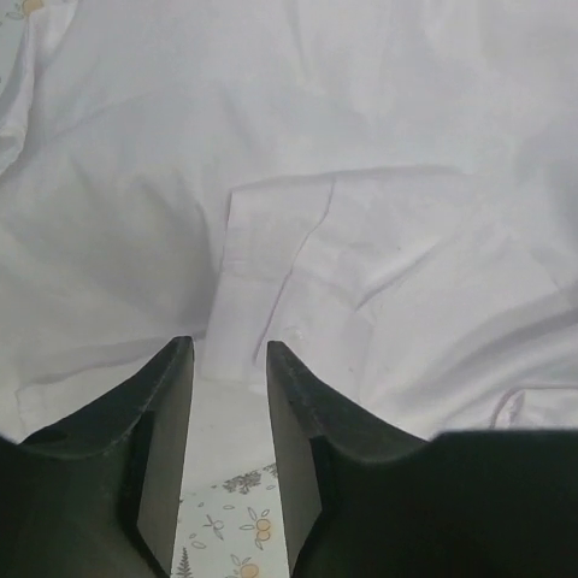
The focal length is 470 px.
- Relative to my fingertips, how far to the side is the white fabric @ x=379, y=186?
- 0.097 meters to the right.
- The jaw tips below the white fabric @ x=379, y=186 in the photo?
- Yes.
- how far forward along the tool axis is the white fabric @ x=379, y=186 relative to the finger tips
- 0.170 meters.
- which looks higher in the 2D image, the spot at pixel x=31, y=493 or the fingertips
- The fingertips.
